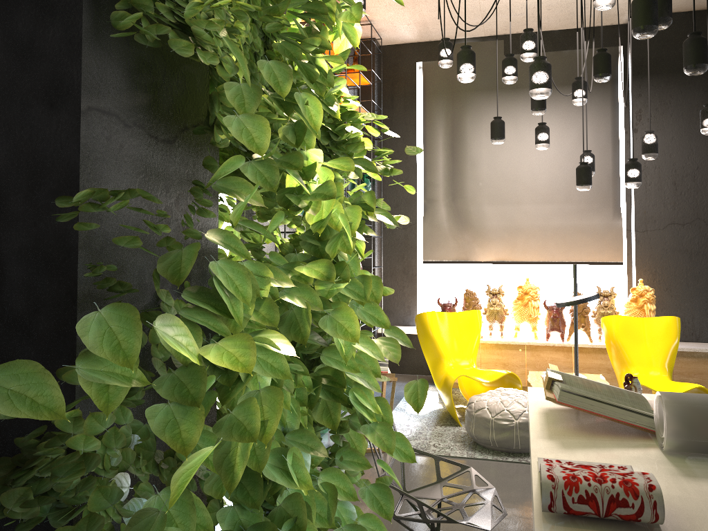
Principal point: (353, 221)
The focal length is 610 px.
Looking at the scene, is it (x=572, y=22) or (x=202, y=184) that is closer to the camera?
(x=202, y=184)

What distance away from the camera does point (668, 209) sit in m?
6.32

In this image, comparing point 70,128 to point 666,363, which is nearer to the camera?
point 70,128

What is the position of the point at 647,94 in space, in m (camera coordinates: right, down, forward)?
(3.08, -1.33, 6.41)

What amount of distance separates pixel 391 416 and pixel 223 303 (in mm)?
559

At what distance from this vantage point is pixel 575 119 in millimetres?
6803

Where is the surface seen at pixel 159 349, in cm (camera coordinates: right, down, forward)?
(-38, 25, 118)

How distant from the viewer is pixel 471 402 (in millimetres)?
4666

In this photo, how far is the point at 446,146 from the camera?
7186 millimetres

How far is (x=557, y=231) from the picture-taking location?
22.3 ft

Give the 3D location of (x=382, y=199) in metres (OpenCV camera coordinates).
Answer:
(0.07, -0.05, 1.54)

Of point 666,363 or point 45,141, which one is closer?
point 45,141

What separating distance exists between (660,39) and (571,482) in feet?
20.1

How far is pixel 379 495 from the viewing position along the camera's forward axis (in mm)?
1128

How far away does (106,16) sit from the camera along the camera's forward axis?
42.5 inches

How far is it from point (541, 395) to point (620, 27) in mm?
5312

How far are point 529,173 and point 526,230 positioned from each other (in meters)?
0.64

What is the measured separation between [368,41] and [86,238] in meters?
6.52

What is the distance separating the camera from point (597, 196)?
6.71 metres

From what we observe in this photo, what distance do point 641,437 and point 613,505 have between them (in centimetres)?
83

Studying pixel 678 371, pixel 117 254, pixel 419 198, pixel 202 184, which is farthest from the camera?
pixel 419 198

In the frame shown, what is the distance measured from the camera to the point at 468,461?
427 cm

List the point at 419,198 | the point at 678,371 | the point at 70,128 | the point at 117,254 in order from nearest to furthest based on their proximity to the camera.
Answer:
the point at 70,128
the point at 117,254
the point at 678,371
the point at 419,198
